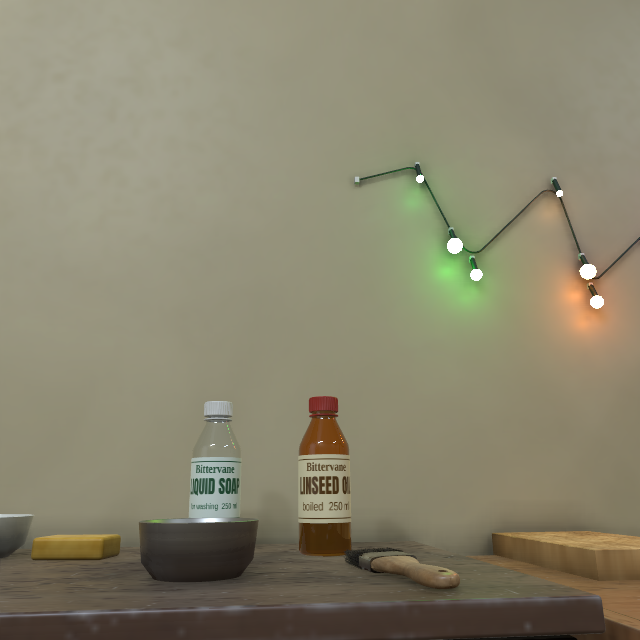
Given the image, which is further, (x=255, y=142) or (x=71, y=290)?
(x=255, y=142)

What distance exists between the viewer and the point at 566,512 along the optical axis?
838mm

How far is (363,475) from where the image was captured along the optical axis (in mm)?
822

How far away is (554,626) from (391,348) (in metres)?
0.54

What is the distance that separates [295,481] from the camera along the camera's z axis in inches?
31.91

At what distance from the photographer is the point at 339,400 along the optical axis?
2.783 feet

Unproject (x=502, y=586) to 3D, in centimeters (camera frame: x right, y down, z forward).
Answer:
(12.5, 18.2, 40.6)

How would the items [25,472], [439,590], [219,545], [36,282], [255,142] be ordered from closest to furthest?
1. [439,590]
2. [219,545]
3. [25,472]
4. [36,282]
5. [255,142]

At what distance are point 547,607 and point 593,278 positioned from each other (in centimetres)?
69.1

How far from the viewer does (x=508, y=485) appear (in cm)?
84.0

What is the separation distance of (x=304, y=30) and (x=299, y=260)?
0.42 meters

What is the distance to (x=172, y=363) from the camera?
838mm

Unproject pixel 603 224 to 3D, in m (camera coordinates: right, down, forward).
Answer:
(0.466, -0.157, 0.976)

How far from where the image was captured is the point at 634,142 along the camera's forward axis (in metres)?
1.03

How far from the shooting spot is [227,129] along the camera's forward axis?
95.2 cm

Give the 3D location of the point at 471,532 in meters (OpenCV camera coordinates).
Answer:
(0.208, 0.292, 0.816)

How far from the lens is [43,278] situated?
852mm

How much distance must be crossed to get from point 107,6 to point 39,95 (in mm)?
201

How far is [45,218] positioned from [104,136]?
6.30 inches

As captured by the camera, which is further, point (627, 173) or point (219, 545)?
point (627, 173)

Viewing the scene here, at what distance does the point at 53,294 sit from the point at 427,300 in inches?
21.53

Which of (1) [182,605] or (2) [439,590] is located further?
(2) [439,590]

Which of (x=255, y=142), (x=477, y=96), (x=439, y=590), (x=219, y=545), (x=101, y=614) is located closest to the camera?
(x=101, y=614)
